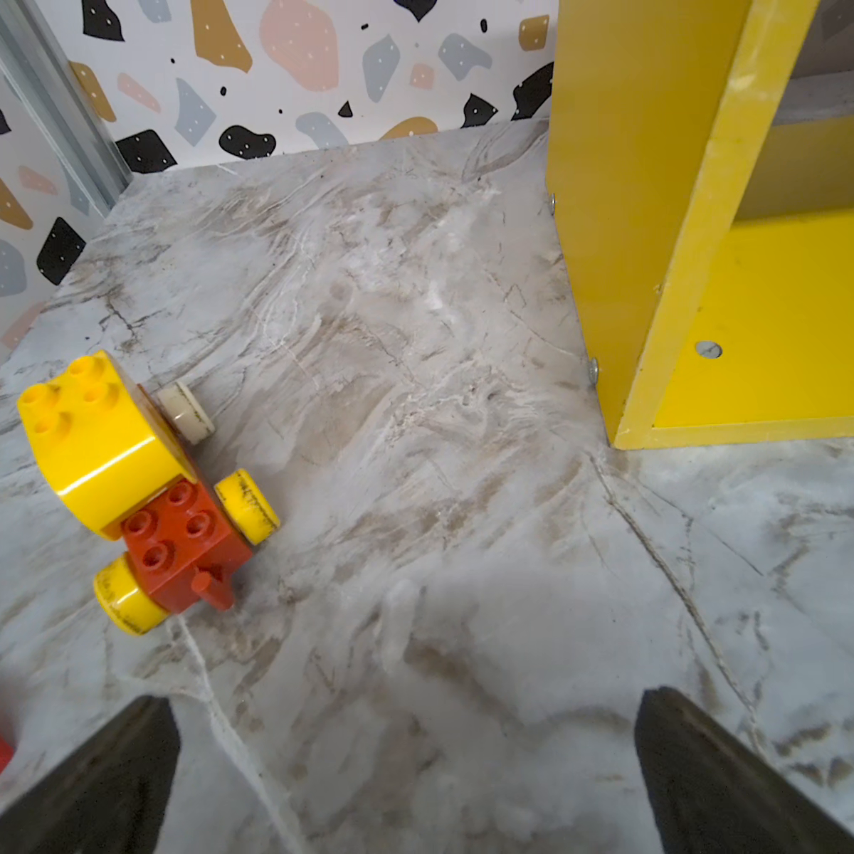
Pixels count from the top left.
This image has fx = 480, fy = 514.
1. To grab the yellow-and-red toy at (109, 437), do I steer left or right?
left
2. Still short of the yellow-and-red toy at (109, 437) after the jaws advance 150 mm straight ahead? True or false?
false
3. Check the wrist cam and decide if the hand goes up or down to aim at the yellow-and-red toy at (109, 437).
up
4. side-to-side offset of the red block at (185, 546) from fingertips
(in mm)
left: 75 mm
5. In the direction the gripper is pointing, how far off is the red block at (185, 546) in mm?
67 mm
